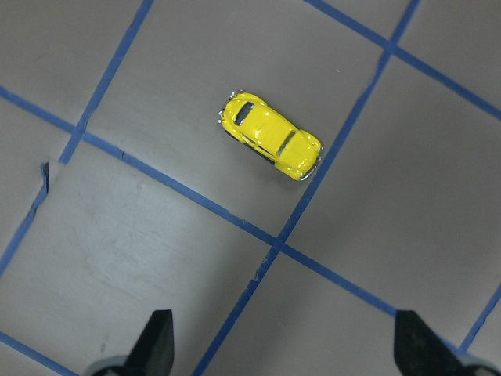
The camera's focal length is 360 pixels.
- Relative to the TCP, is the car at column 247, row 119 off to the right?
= Nope.
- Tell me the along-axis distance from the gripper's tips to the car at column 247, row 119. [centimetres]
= 20.4
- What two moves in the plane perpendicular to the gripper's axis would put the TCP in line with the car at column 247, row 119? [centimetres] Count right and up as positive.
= [-1.9, 10.3]
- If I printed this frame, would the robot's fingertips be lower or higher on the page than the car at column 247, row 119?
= Lower.
